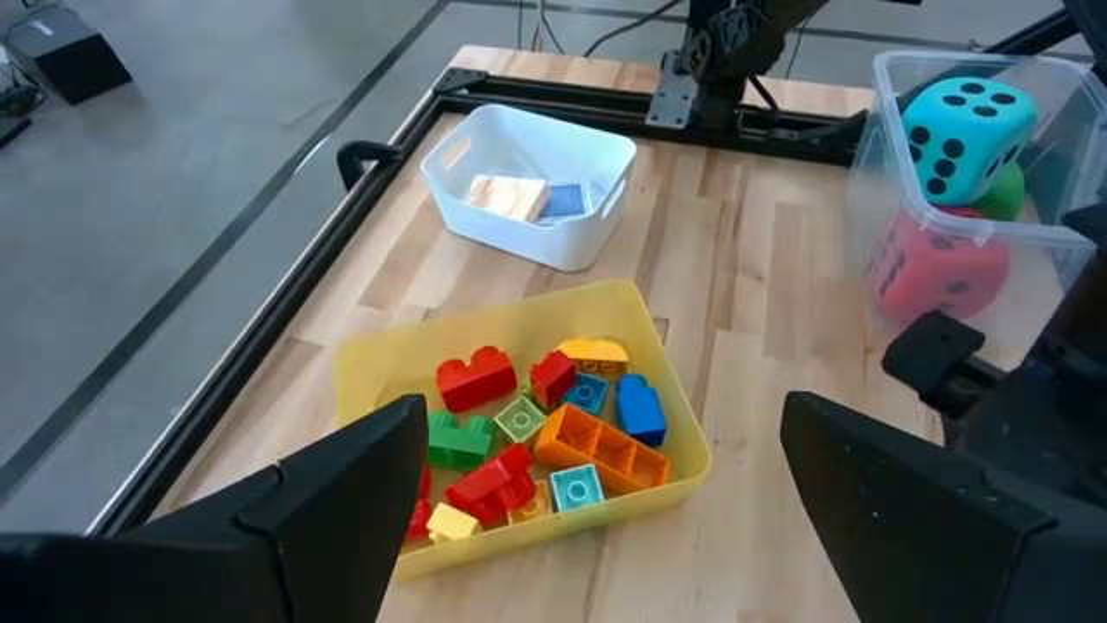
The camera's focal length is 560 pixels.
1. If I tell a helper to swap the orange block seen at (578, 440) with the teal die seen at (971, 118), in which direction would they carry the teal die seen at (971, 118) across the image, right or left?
left
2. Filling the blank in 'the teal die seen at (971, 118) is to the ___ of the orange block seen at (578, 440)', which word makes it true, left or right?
right
